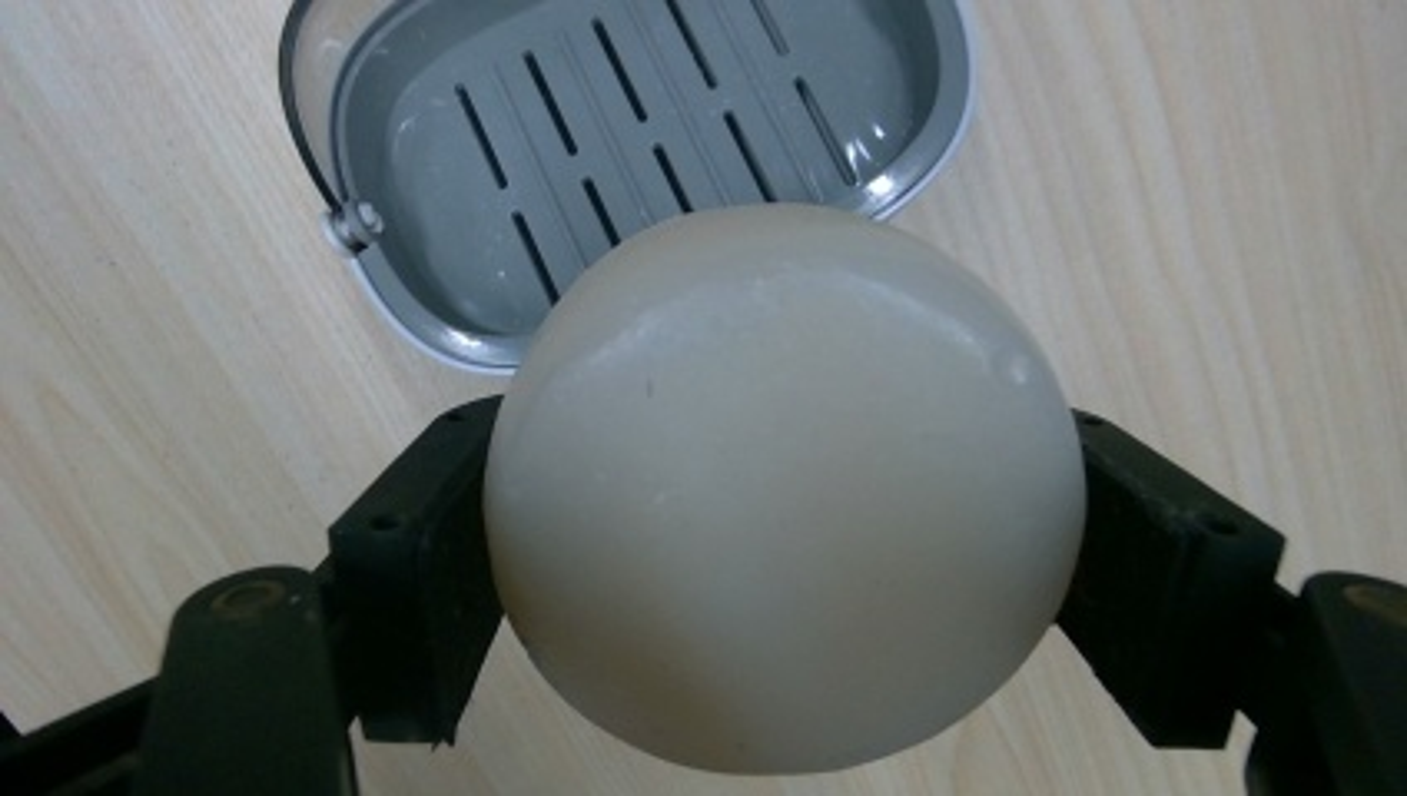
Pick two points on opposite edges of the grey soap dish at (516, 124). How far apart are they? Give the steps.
Real span ≈ 13.4 cm
Edges: (320, 185), (917, 185)
Span in pixels = 917 - 320 = 597 px
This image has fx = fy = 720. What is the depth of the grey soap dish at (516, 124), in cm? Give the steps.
Depth = focal length · real span / span in pixels = 720 · 13.4 / 597 = 16.2 cm
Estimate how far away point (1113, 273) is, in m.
0.20
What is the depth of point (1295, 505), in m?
0.23
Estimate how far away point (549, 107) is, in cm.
17.0
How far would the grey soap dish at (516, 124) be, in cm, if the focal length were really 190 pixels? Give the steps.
Depth = focal length · real span / span in pixels = 190 · 13.4 / 597 = 4.3 cm
